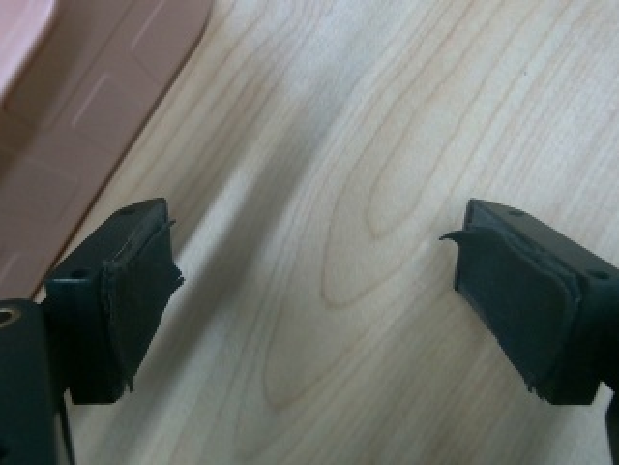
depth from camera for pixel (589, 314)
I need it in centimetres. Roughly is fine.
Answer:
It's roughly 7 cm from the lens.
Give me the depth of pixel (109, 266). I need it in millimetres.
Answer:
Depth: 69 mm.
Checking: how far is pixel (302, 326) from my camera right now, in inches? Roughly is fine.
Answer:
4 in, roughly.
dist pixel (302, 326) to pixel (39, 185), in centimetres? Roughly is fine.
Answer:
About 8 cm, straight-line.
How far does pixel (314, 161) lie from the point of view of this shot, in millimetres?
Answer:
118 mm from the camera.
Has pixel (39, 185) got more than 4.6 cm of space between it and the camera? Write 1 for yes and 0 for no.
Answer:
1
